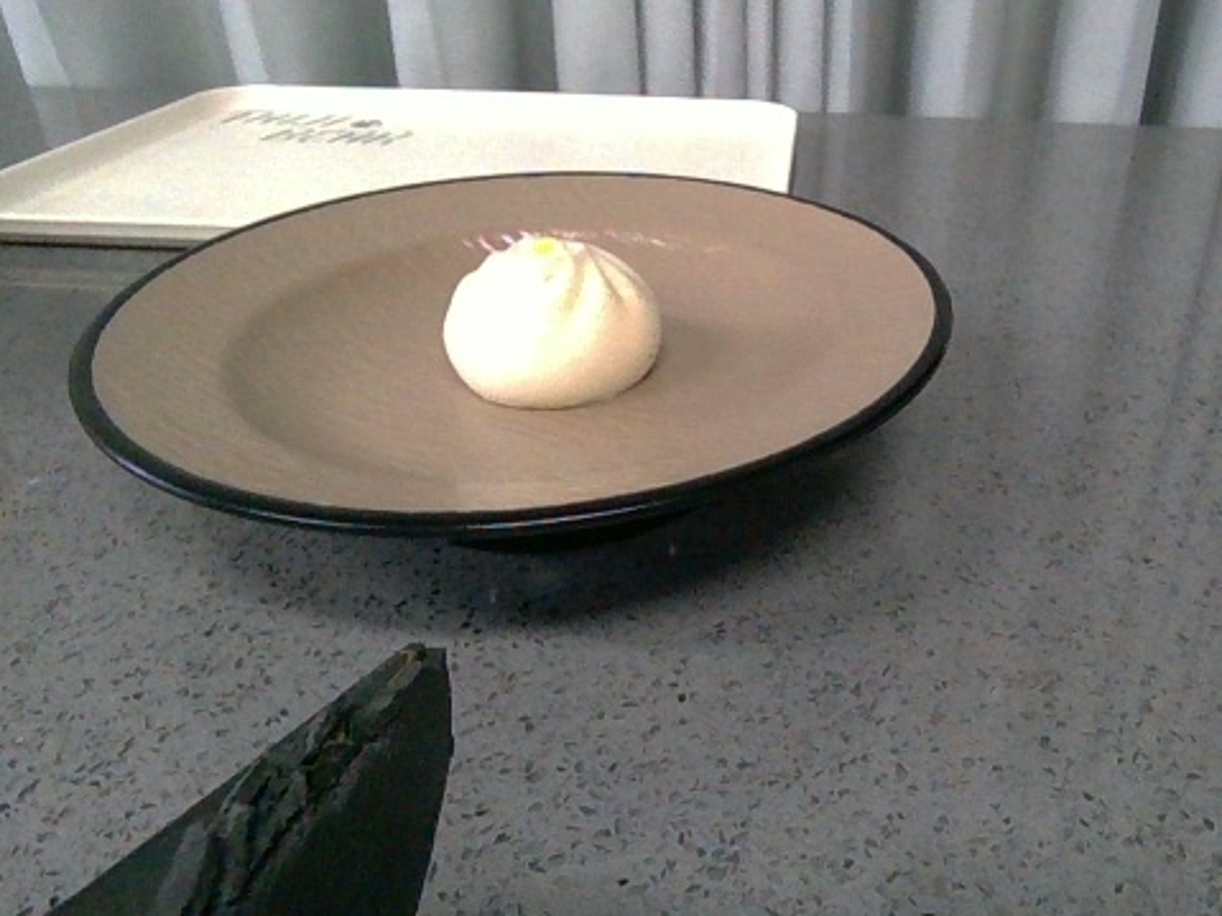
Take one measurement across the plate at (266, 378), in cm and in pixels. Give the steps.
Actual span: about 20.3 cm
Opposite edges: (71, 378), (948, 336)
Span in the image = sqrt((948 - 71)^2 + (378 - 336)^2) = 878 px
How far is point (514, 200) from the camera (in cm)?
35.9
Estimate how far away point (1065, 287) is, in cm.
42.2
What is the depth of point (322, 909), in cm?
7.8
